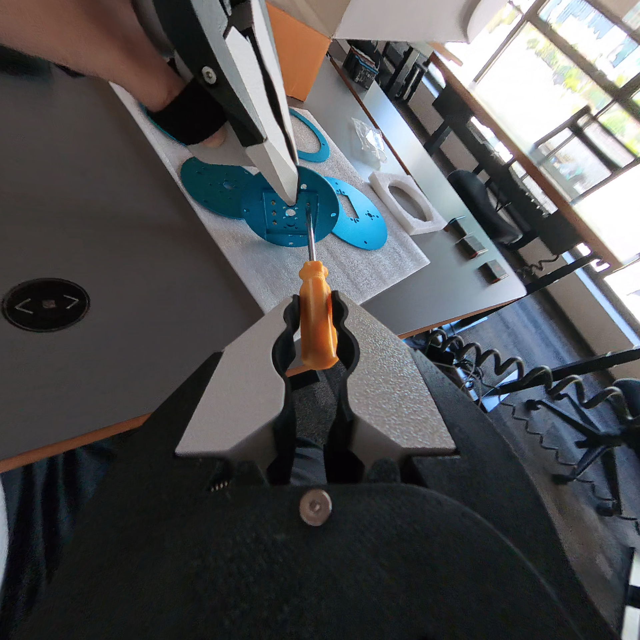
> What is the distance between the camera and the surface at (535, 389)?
Roughly 1767 millimetres.
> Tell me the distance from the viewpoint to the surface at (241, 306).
Roughly 209 millimetres.
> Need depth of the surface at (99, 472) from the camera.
Roughly 237 millimetres.
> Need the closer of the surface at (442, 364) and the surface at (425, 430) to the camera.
The surface at (425, 430).
